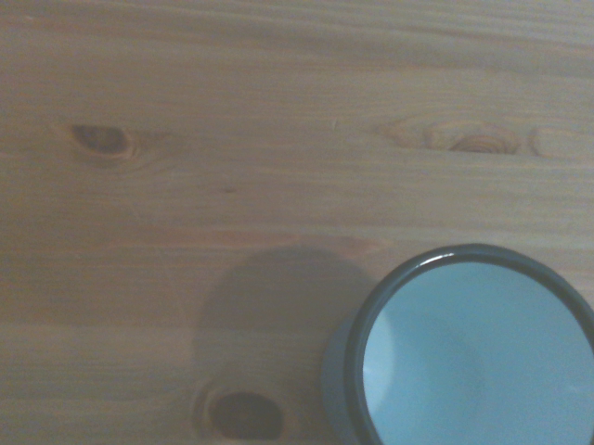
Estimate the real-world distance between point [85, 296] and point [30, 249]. Close to 0.031 metres.
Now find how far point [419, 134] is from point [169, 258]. 0.132 metres
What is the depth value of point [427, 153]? Point [427, 153] sits about 0.272 metres away.
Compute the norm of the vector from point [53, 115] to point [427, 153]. Around 0.174 metres, point to point.
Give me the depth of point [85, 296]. Point [85, 296] sits about 0.239 metres away.
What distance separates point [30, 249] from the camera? 0.241 metres from the camera.
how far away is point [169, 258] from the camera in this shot 0.247 metres, roughly.
